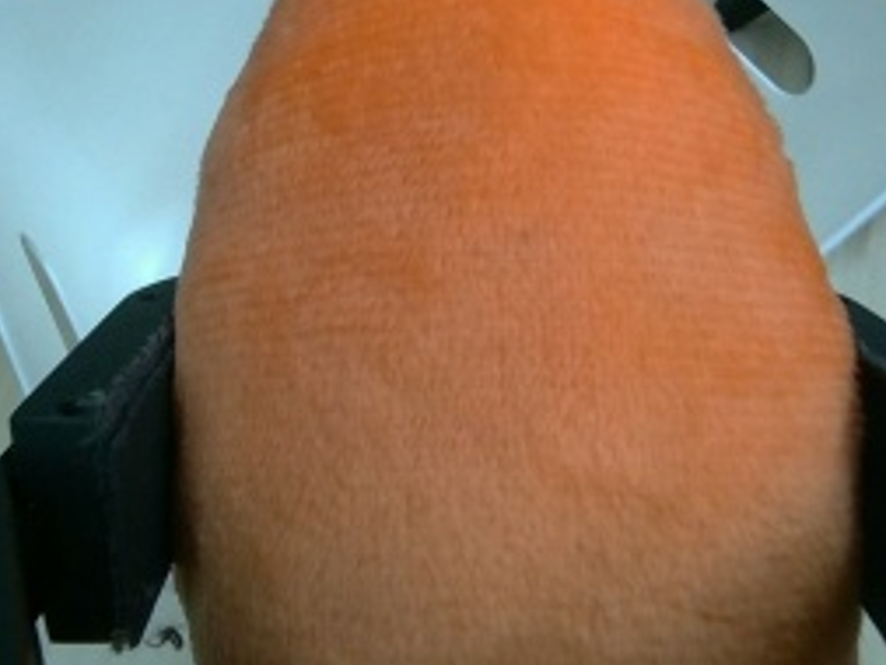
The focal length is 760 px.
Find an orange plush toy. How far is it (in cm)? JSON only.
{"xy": [513, 355], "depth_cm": 6.4}
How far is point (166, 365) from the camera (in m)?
0.08
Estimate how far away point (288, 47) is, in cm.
7.6
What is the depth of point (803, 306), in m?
0.07
